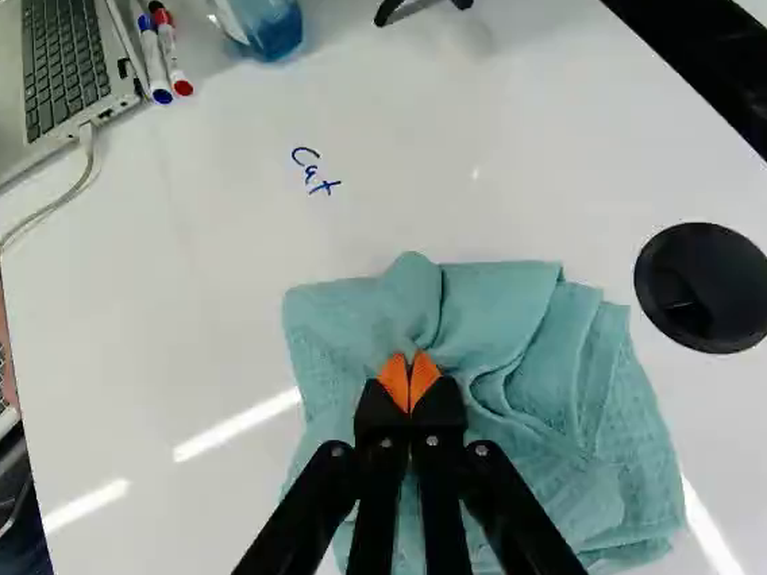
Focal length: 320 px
Where in 3D space is the bottle, relative to the camera? Use the camera axes x right, y down, z forward and give the answer in centimetres. (-12.3, -25.1, 25.8)
In the camera's frame, with x right, y down, z forward, what is the (x, y, z) position of the round black disc in centimetres? (19.4, -1.8, 20.4)
